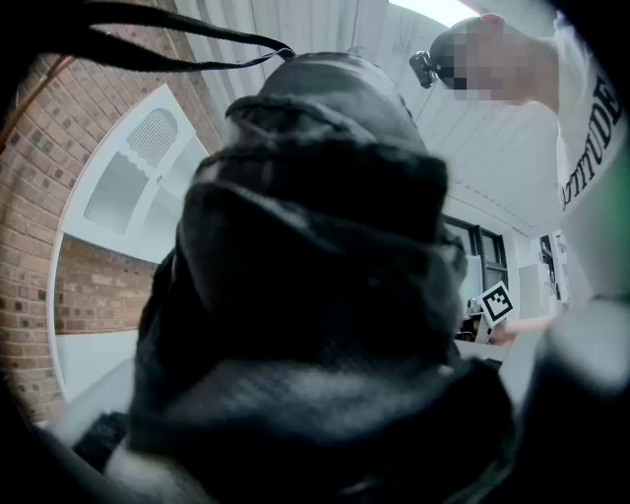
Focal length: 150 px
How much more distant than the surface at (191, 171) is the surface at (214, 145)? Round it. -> Around 22 cm
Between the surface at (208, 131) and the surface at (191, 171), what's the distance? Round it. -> Around 46 cm
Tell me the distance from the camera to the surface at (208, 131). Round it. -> Around 85 cm
